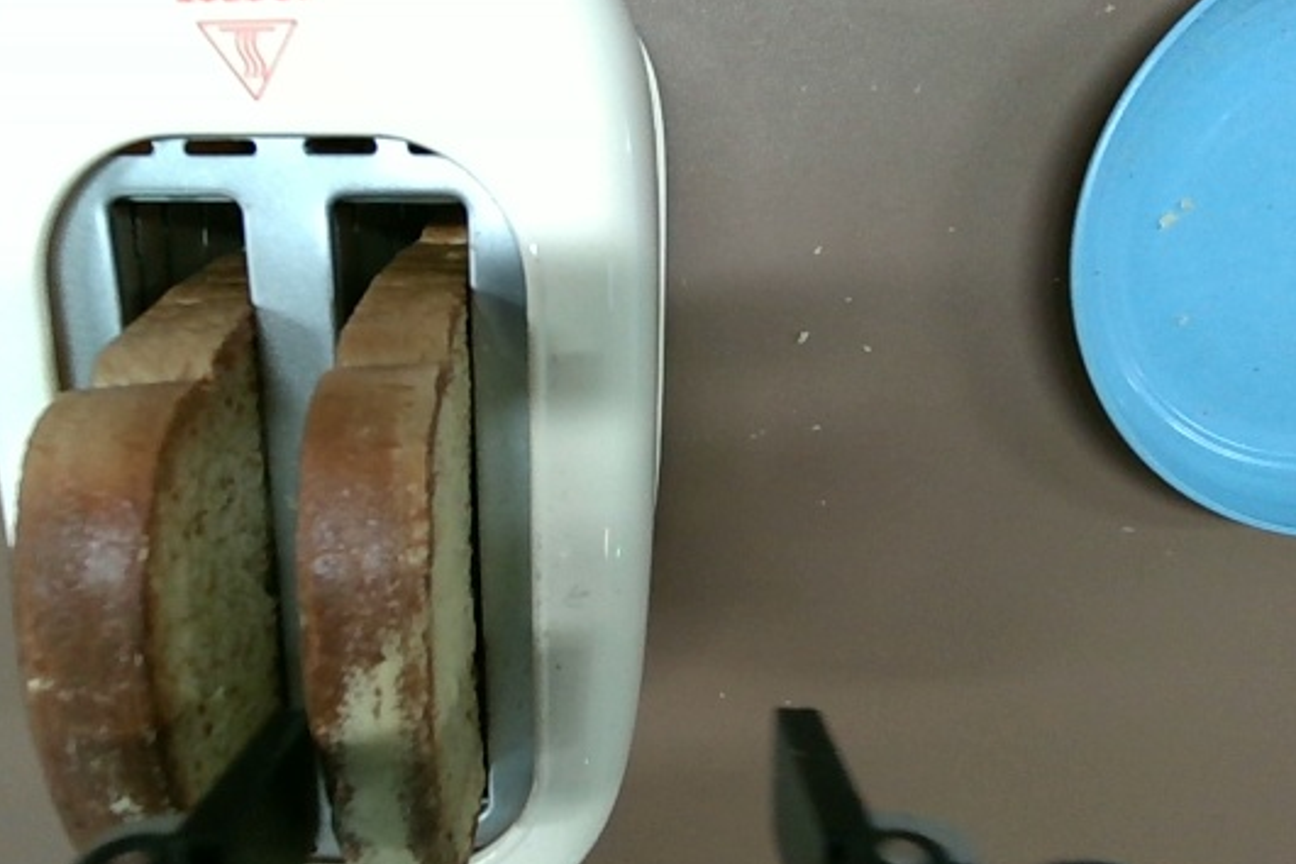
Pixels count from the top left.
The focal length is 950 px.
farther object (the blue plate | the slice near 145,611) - the blue plate
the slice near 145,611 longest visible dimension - 3.0 inches
